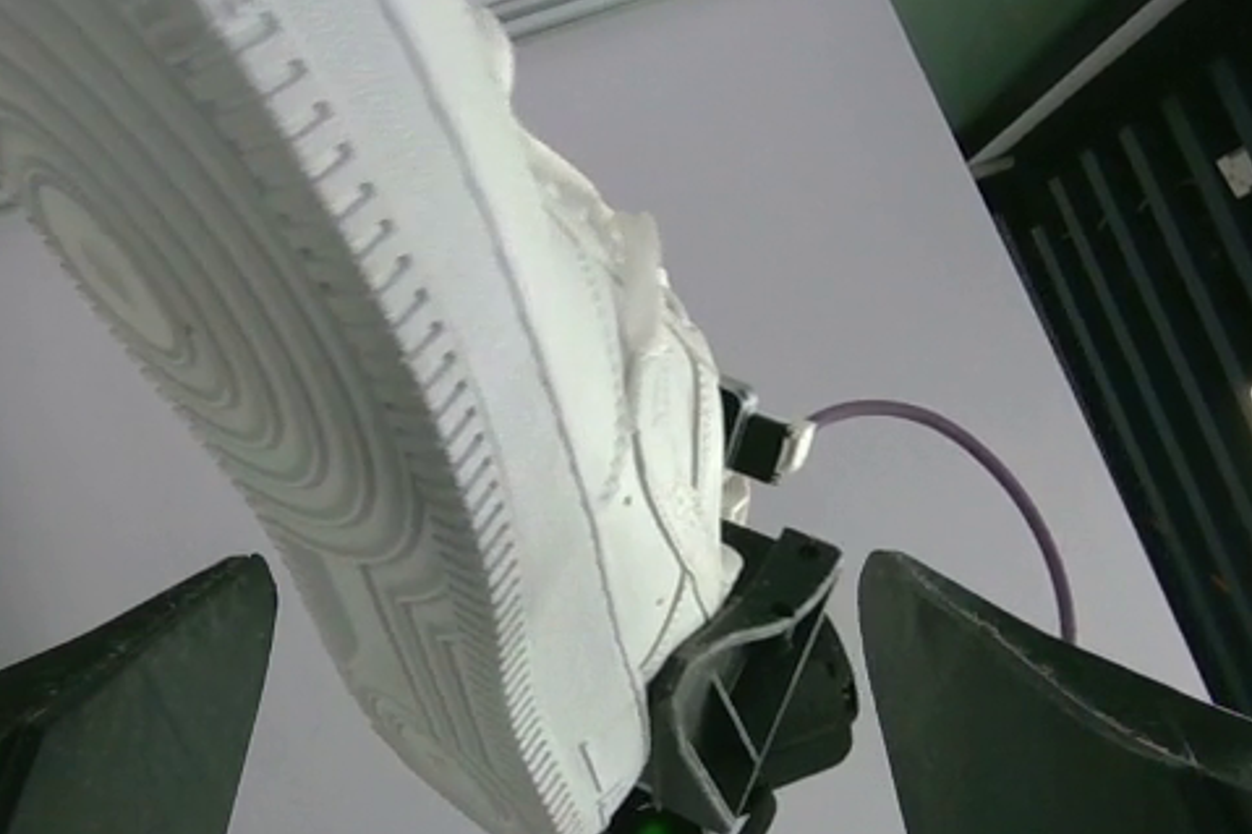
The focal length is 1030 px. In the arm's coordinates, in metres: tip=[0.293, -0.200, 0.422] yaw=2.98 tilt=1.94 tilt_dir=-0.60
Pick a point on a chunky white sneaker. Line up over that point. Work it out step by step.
Chunky white sneaker: at (207, 40)
Going straight down, the gripper lands: left of the image
Error right in the image ≈ -0.059 m (measured parallel to the ground, though from here the point appears right of the landing spot)
Error up in the image ≈ -0.057 m
Image right, in the arm's axes = (cos(yaw), sin(yaw)) = (cos(2.98), sin(2.98)) = (-0.987, 0.161)
Image up, in the arm's axes = (-sin(yaw), cos(yaw)) = (-0.161, -0.987)
Move = error right * image right + error up * image up = -0.059 * (-0.987, 0.161) + (-0.057) * (-0.161, -0.987) = (0.067, 0.047) m
New position = tip + move = (0.293, -0.200) + (0.067, 0.047) = (0.360, -0.153) m
Distance to move = sqrt(0.067^2 + 0.047^2) = 0.082 m
Lined up before moving (within 0.02 m)? 0.082 >= 0.02, so no
